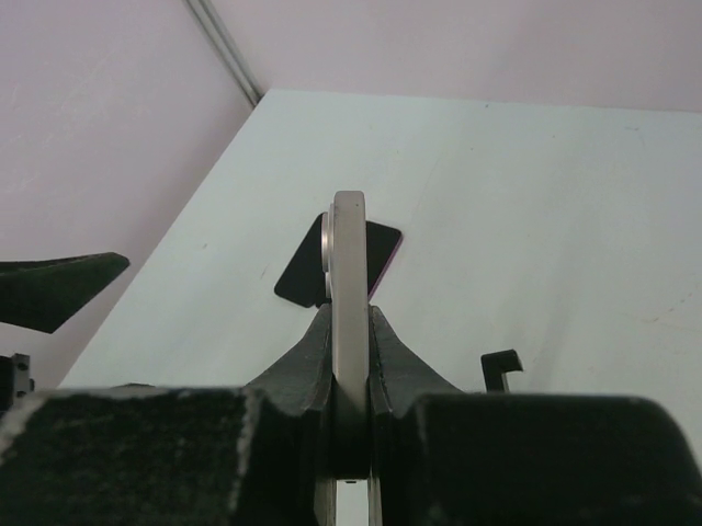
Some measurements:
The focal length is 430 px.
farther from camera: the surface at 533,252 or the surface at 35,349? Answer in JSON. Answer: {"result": "surface at 35,349"}
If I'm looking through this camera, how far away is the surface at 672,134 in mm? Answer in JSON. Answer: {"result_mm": 536}
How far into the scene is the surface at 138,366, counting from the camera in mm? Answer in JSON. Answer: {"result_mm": 638}
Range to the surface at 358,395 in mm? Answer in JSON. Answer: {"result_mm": 91}
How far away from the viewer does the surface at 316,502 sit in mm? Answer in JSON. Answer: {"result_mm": 73}
